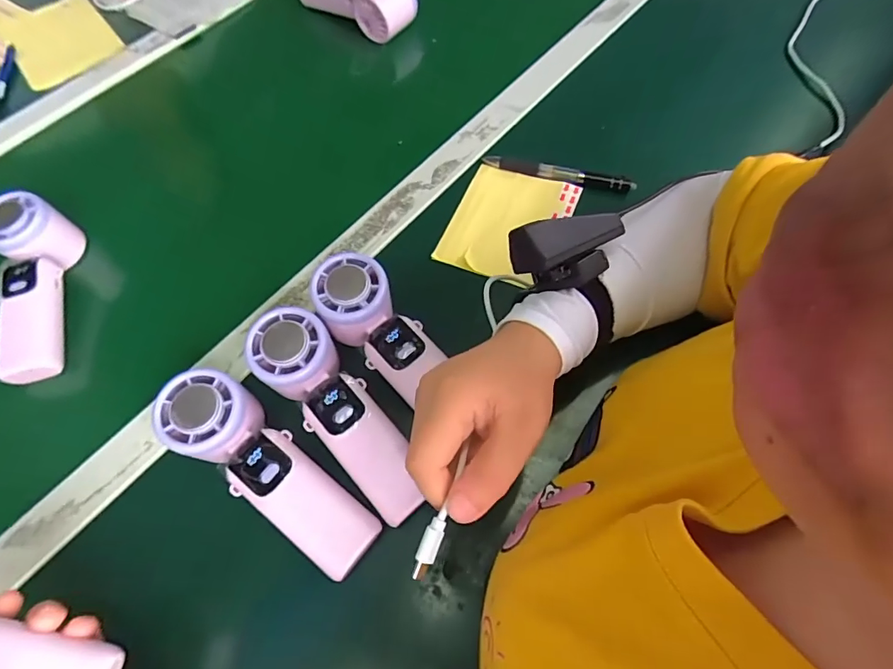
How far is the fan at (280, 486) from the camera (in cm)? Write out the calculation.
Edges: (164, 385), (369, 547)
Physical span across the view ≈ 17.2 cm
Span in pixels = √((369 - 164)² + (547 - 385)²) = 261 px
Focal length ≈ 470 px
Depth = focal length · physical span / span in pixels = 470 · 17.2 / 261 = 31.0 cm
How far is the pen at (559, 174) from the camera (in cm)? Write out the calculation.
Edges: (482, 161), (635, 188)
Physical span across the view ≈ 14.4 cm
Span in pixels = √((635 - 482)² + (188 - 161)²) = 155 px
Depth = focal length · physical span / span in pixels = 470 · 14.4 / 155 = 43.7 cm
